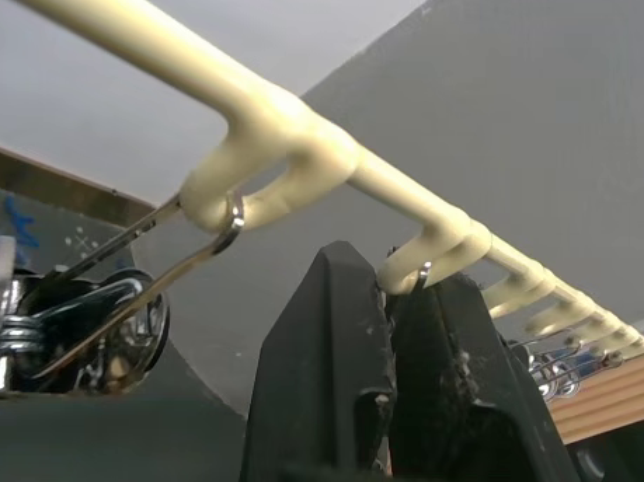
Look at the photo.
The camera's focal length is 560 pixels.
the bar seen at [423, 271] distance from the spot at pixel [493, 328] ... 13 millimetres
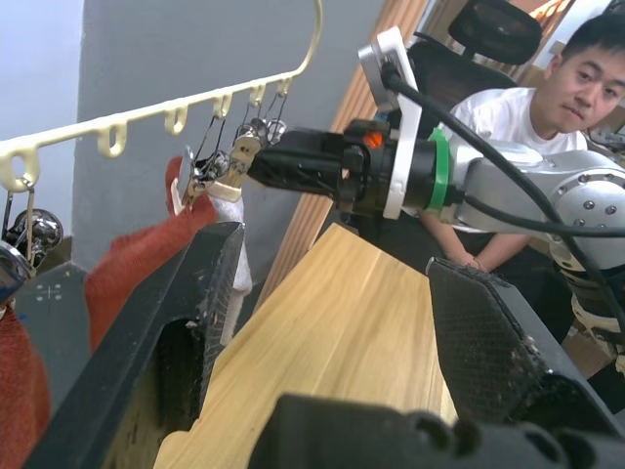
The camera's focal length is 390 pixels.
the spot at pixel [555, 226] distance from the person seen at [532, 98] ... 848 millimetres
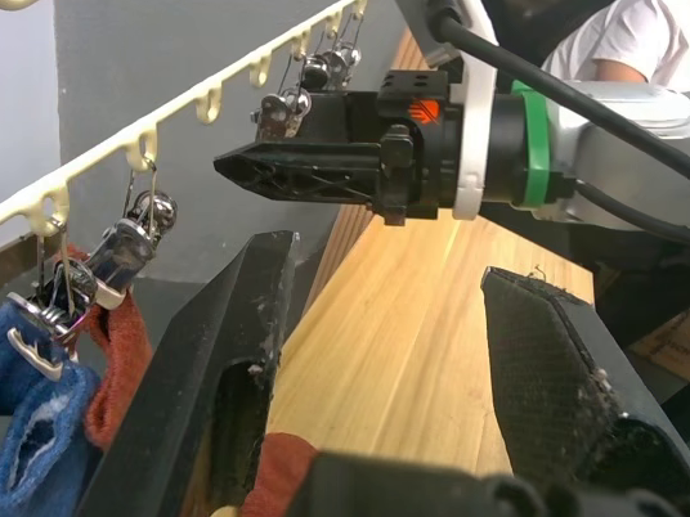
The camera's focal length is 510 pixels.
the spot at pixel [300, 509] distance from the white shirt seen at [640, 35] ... 1050 millimetres
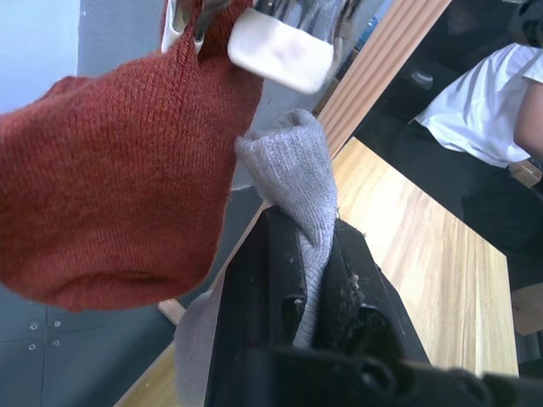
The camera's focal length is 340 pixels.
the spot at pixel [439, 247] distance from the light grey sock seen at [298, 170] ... 440 millimetres
